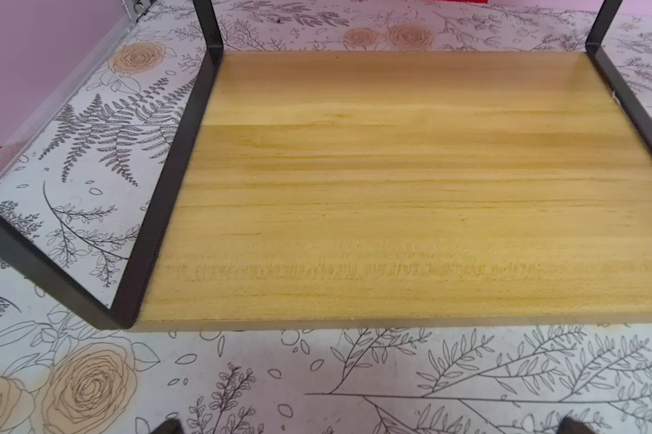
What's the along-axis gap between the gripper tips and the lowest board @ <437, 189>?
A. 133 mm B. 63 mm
A
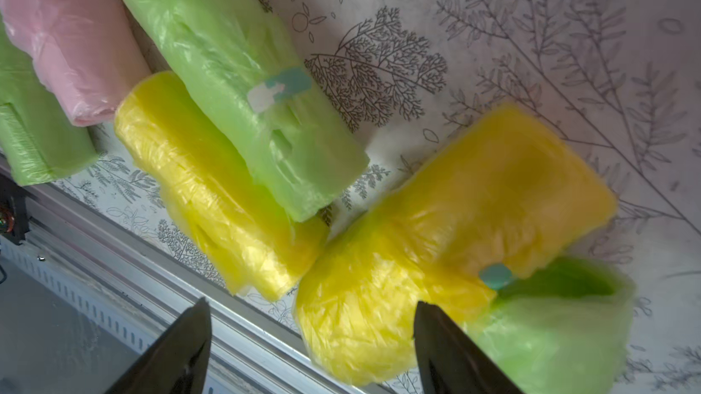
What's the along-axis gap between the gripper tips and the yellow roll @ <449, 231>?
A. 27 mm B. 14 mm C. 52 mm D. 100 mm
A
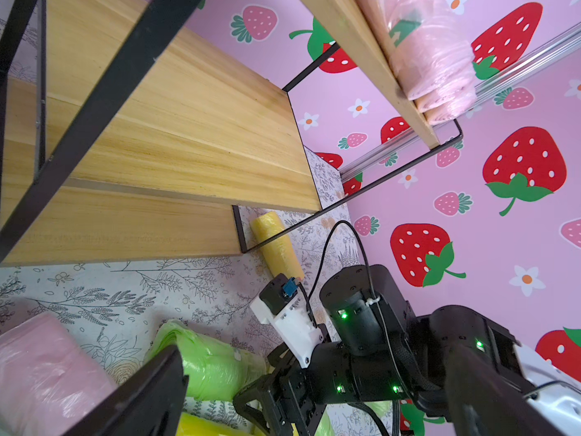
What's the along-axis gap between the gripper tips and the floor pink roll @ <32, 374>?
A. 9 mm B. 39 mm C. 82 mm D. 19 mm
C
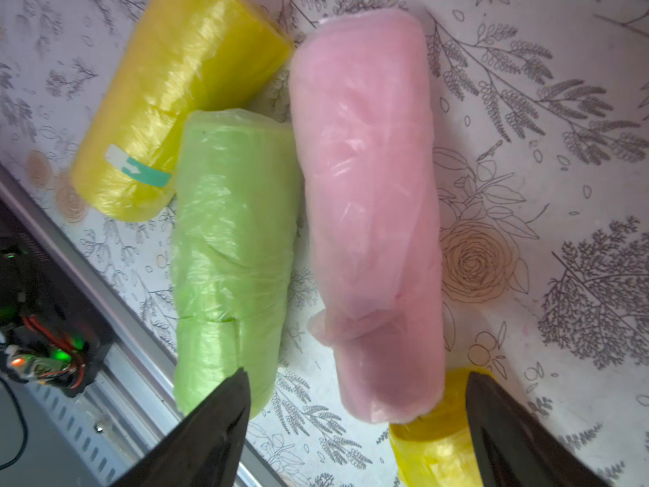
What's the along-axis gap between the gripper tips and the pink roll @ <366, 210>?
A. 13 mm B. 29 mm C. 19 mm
B
